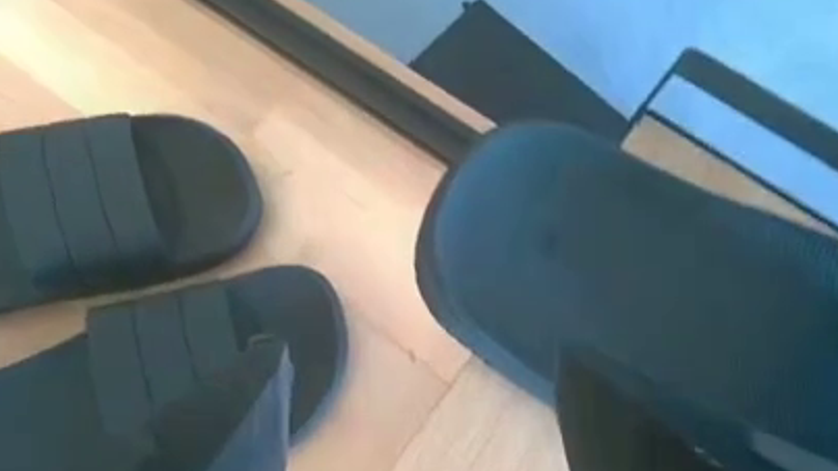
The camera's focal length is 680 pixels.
Robot, is the sixth slide near (635,276) under 14 centimeters from your finger tips? (yes/no)
Answer: yes
